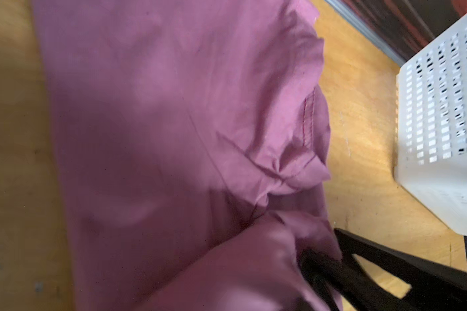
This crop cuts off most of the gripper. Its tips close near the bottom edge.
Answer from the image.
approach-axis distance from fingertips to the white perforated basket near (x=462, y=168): 160 mm
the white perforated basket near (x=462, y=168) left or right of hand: Right
